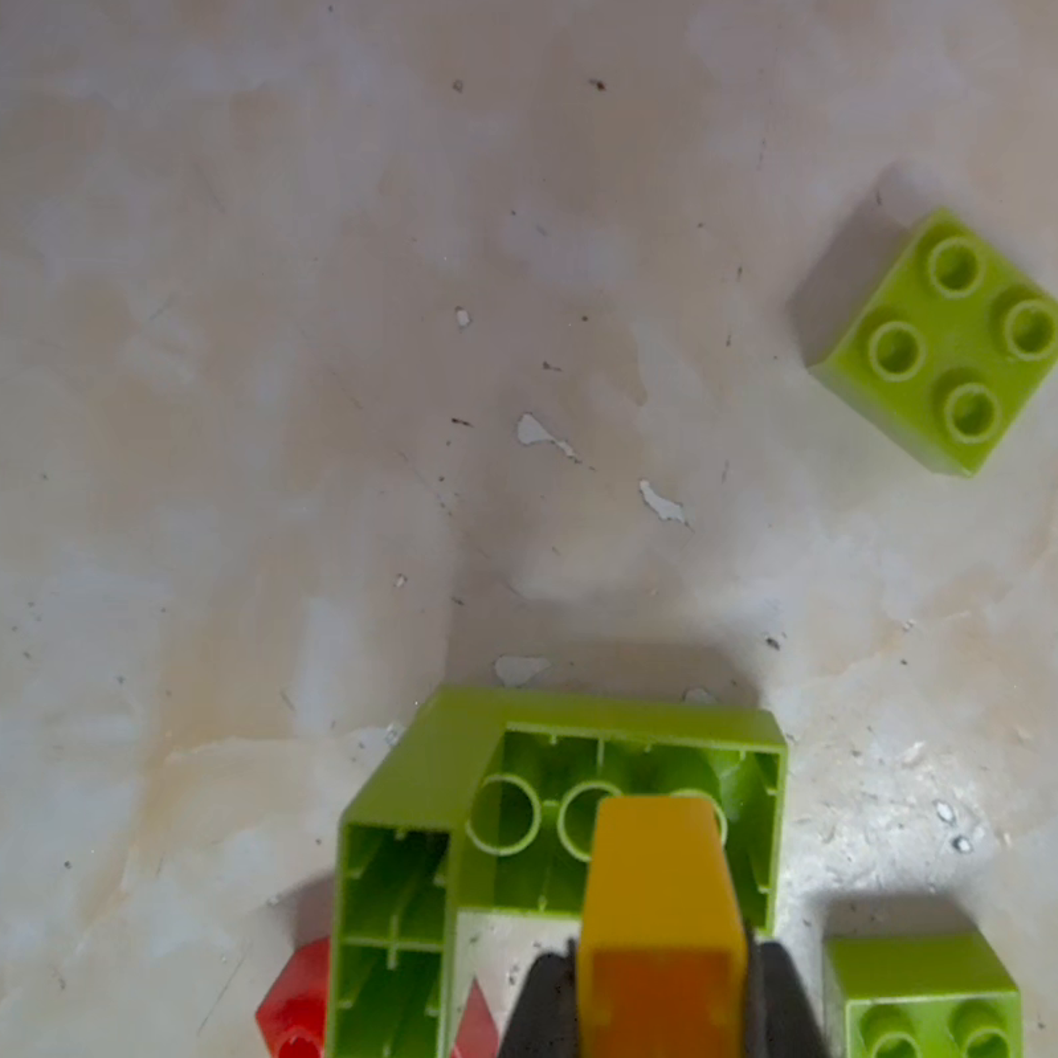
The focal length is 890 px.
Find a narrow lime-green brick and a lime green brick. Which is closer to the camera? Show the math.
Narrow lime-green brick: pixel (958, 338), depth: about 15.3 cm
Lime green brick: pixel (462, 829), depth: about 11.5 cm
Comparison: 11.5 < 15.3
Answer: lime green brick
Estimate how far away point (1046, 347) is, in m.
0.149
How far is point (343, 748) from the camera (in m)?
0.176
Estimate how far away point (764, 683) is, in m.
0.176
